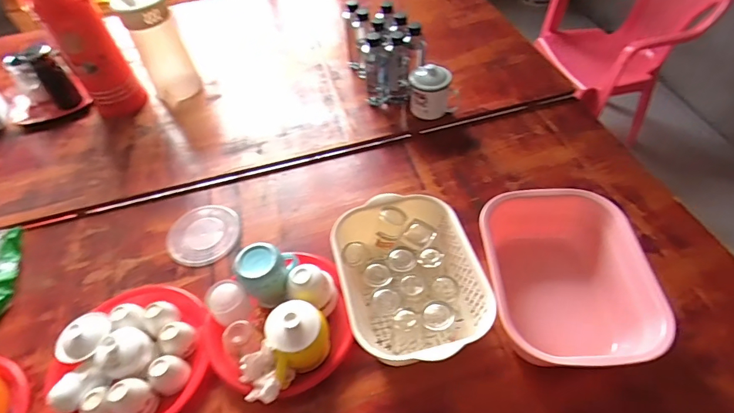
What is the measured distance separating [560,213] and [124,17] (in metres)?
1.03

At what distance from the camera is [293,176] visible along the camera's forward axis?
96.2 centimetres

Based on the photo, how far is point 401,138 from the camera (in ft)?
3.33

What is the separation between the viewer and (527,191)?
2.462 feet

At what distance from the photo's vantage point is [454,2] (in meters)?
1.38

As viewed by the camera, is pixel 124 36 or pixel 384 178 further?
pixel 124 36

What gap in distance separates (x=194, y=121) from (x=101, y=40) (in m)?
0.28

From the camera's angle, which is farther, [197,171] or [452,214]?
[197,171]

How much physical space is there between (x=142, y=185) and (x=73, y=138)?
0.30 meters

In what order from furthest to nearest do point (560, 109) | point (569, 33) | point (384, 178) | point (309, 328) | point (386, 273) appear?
point (569, 33), point (560, 109), point (384, 178), point (386, 273), point (309, 328)

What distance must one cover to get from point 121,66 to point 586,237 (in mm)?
1113

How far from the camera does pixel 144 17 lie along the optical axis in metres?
0.98

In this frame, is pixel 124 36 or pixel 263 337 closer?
pixel 263 337

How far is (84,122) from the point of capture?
1.09 m

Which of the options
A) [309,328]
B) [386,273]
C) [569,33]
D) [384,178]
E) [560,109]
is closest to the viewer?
[309,328]

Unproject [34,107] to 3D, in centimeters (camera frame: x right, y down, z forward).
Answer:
(-88.6, -26.6, 112.7)

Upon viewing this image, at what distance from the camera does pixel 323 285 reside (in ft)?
2.34

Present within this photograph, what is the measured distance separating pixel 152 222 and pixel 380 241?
50.3 cm

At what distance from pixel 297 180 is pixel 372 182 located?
6.67 inches

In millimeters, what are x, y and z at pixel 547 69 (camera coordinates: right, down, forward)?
(481, -365, 1126)

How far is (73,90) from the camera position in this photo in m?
1.11

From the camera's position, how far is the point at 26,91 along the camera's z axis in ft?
3.62

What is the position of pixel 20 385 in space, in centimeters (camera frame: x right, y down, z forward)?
(-57.0, 29.5, 69.4)
